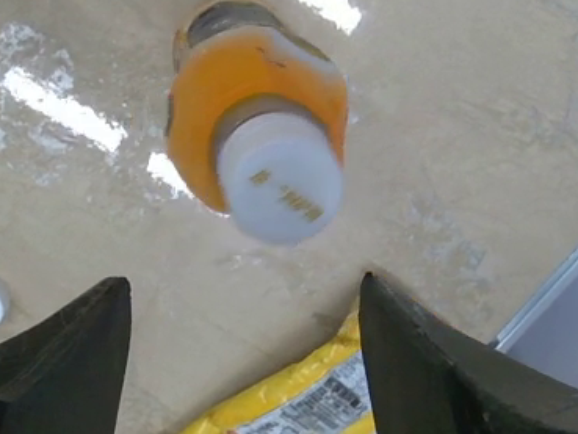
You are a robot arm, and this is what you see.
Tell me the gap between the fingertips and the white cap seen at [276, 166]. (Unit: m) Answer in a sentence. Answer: The gap from the gripper tips to the white cap seen at [276, 166] is around 0.033 meters.
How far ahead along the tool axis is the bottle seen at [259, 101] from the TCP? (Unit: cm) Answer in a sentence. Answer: To be level with the bottle seen at [259, 101], the gripper must still advance 5.6 centimeters.
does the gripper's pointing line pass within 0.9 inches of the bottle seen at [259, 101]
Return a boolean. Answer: True
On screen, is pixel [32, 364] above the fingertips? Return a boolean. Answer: False.
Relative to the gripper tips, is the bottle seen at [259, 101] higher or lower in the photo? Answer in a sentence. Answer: In the photo, the bottle seen at [259, 101] appears higher than the gripper tips.
